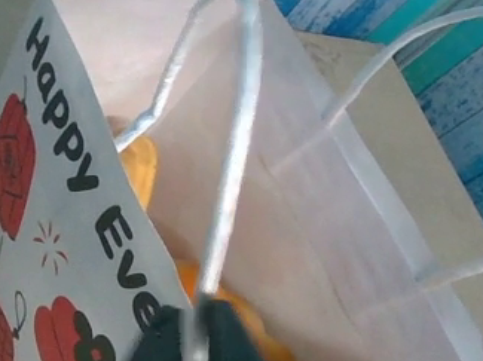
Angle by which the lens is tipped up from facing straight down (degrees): 47
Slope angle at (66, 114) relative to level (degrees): 89
